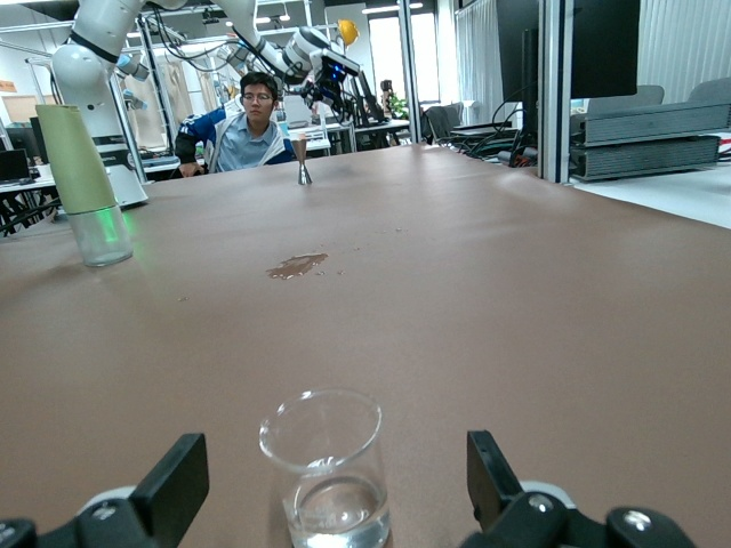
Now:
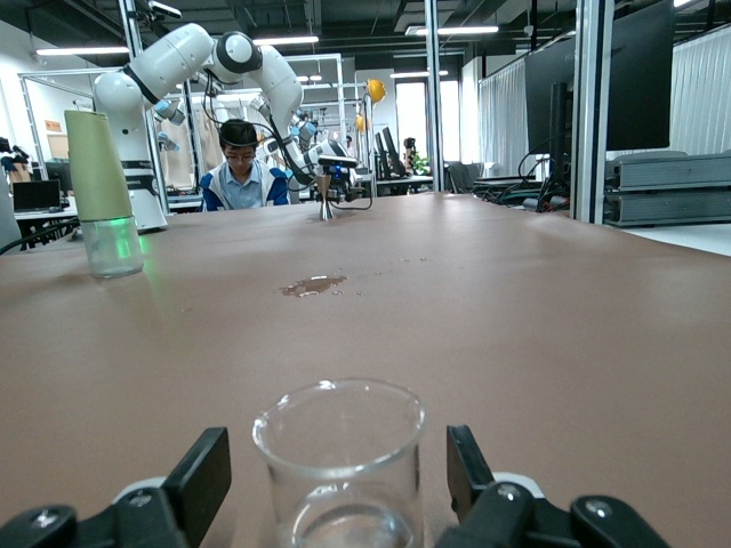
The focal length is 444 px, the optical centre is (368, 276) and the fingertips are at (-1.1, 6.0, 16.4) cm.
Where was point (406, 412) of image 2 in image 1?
[370, 414]
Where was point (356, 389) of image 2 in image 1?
[332, 396]
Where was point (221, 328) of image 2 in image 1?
[216, 317]
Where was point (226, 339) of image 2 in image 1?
[223, 329]
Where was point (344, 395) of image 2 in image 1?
[323, 401]
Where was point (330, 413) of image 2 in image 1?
[318, 414]
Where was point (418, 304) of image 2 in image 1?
[393, 282]
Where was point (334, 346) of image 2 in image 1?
[319, 331]
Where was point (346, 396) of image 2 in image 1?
[325, 402]
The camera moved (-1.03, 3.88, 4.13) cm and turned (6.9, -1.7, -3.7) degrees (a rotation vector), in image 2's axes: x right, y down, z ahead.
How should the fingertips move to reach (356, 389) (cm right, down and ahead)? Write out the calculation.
Match in image 1: (332, 396)
Lens distortion: small
Corrected for the turn = (332, 396) rotated by (-6.9, 1.7, 3.7) degrees = (334, 453)
Disparity in y = 453 - 389 = 64 px
Pixels from centre = 453 - 276 = 177 px
Depth = (focal length * move down - pixels from centre * move ahead) / disparity = (444 * 3.88 - 177 * 4.13) / 64 = (1722.72 - 731.01) / 64 = 991.71 / 64 = 15.5 cm
Right of the camera = (x - centre x) * depth / focal length = (356 - 368) * 15.5 / 444 = -0.4 cm
Down from the camera = (y - centre y) * depth / focal length = (389 - 276) * 15.5 / 444 = 3.9 cm
From the fingertips = (right, down, depth) - fingertips = (-0.4, 3.9, 15.5) - (-1.1, 6.0, 16.4) = (0.7, -2.1, -0.9) cm
Is that point where the fingertips would close? no
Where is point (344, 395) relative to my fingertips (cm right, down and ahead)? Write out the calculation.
Match in image 1: (323, 401)
Lens distortion: small
Corrected for the turn = (323, 401) rotated by (-6.9, 1.7, 3.7) degrees = (325, 458)
Disparity in y = 458 - 395 = 63 px
Pixels from centre = 458 - 276 = 182 px
Depth = (focal length * move down - pixels from centre * move ahead) / disparity = (444 * 3.88 - 182 * 4.13) / 63 = (1722.72 - 751.66) / 63 = 971.06 / 63 = 15.4 cm
Right of the camera = (x - centre x) * depth / focal length = (344 - 368) * 15.4 / 444 = -0.8 cm
Down from the camera = (y - centre y) * depth / focal length = (395 - 276) * 15.4 / 444 = 4.1 cm
From the fingertips = (right, down, depth) - fingertips = (-0.8, 4.1, 15.4) - (-1.1, 6.0, 16.4) = (0.3, -1.9, -1.0) cm
Is that point where the fingertips would close? no
